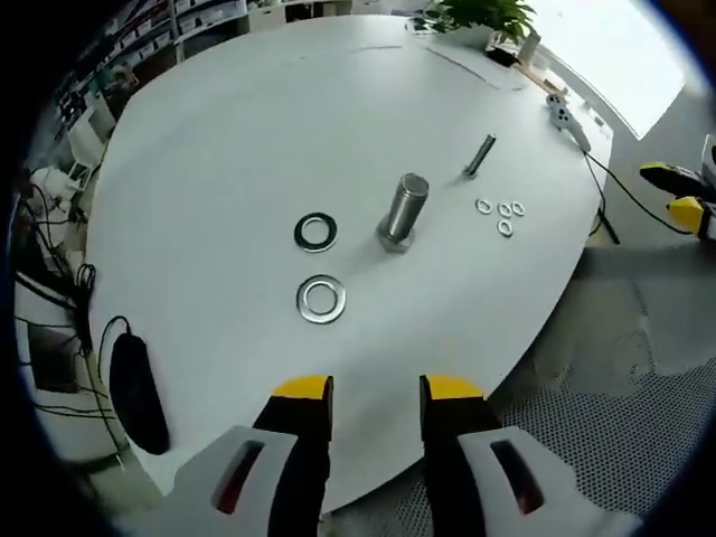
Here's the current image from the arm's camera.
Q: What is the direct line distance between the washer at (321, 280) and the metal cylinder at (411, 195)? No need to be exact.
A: The distance separating the washer at (321, 280) and the metal cylinder at (411, 195) is roughly 0.09 m.
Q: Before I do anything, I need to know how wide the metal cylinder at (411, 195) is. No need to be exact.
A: From the image, the width of the metal cylinder at (411, 195) is estimated at 0.02 m.
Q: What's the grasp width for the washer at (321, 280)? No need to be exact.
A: Edge to edge, the washer at (321, 280) spans 0.04 m.
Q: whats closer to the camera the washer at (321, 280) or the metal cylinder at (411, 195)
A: Looking at the washer at (321, 280) and the metal cylinder at (411, 195), what sits nearer the lens is the metal cylinder.
